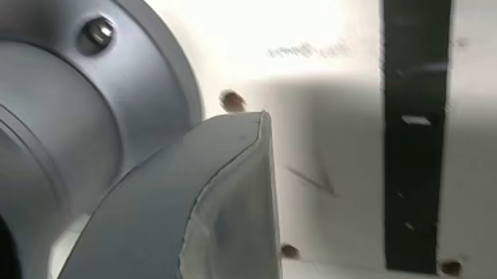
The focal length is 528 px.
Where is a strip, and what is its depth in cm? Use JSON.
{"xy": [417, 45], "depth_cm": 15.6}
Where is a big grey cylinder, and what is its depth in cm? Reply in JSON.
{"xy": [41, 100], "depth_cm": 15.5}
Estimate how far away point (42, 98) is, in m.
0.156
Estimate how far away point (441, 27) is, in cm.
15.1
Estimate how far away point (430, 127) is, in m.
0.170
